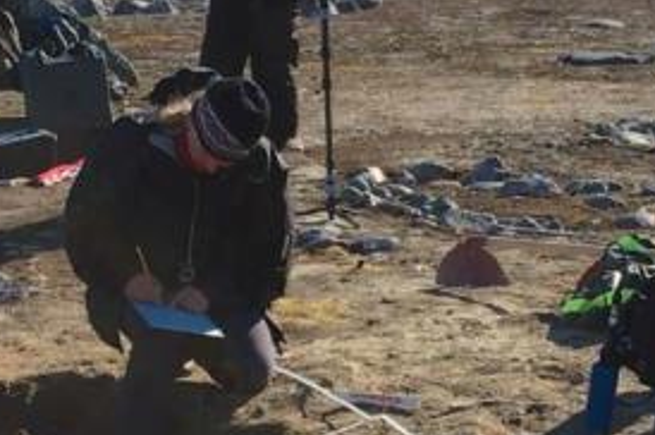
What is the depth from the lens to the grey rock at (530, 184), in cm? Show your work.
Edges: (499, 187), (561, 187)
True size parallel to the image plane ≈ 36.8 cm
Size in the image = 561 − 499 = 62 px
Focal length ≈ 1890 px
Distance from the camera = focal length × true size / size in the image = 1890 × 36.8 / 62 = 1121.8 cm
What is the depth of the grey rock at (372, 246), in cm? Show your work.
Edges: (346, 245), (400, 245)
True size parallel to the image plane ≈ 27.9 cm
Size in the image = 400 − 346 = 54 px
Distance from the camera = focal length × true size / size in the image = 1890 × 27.9 / 54 = 976.5 cm
